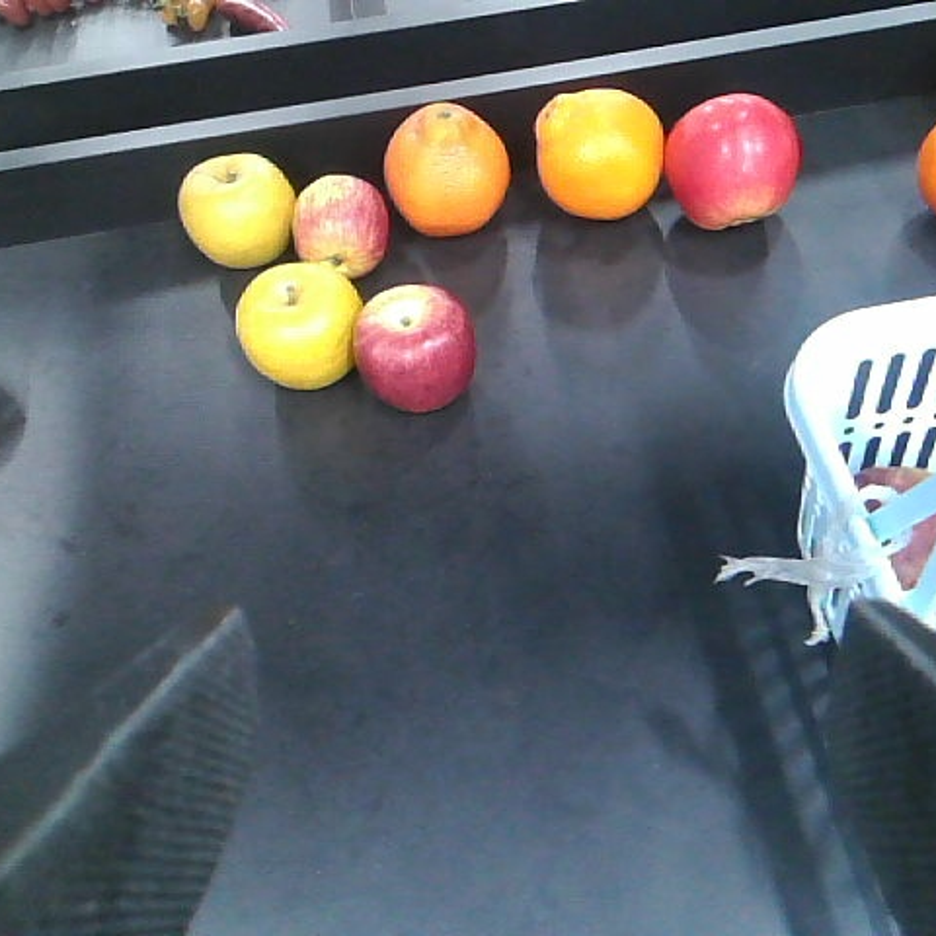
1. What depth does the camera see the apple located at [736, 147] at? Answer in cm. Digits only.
65.3
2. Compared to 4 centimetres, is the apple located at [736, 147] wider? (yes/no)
Yes.
